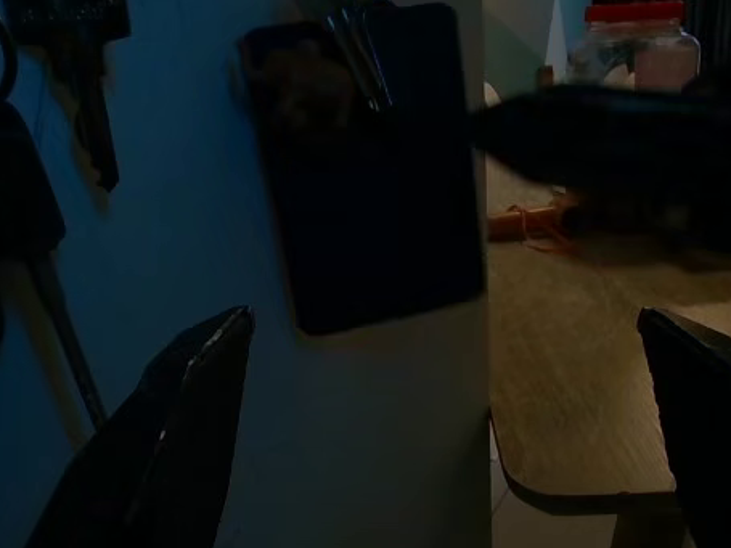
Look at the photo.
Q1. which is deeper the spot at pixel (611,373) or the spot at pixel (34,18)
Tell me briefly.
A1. The more distant is the spot at pixel (611,373).

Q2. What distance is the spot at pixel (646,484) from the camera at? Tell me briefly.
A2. 0.340 m or so.

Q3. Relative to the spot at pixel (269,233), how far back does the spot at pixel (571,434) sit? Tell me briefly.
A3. It's 0.161 m deeper.

